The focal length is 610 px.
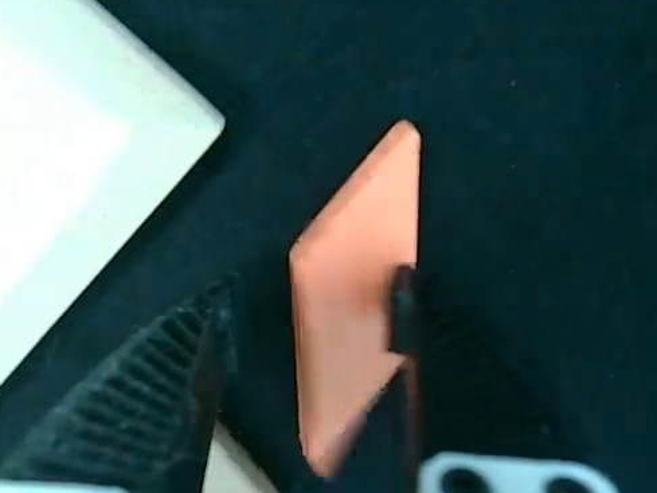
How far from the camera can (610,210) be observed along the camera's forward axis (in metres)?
0.132

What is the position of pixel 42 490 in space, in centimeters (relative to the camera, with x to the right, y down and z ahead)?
(-3.5, 3.0, 7.6)

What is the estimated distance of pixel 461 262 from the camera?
0.432 feet

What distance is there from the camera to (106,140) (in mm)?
109

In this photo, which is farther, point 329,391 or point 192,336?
point 329,391

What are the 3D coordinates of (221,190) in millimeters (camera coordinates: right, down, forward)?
(-21, -11, 117)

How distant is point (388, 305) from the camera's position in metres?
0.126

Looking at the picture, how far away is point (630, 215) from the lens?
0.133 meters

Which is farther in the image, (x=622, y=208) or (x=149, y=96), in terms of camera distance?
(x=622, y=208)

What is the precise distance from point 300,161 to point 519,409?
0.057m

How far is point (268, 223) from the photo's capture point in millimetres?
121

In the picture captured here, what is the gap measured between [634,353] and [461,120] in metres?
0.074

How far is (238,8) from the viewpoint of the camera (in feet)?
0.342

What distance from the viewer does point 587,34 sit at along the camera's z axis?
0.116 meters

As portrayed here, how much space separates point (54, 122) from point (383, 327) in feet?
0.250

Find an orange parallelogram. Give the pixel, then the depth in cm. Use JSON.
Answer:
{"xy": [351, 286], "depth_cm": 12.5}

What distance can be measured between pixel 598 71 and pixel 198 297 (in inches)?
3.49
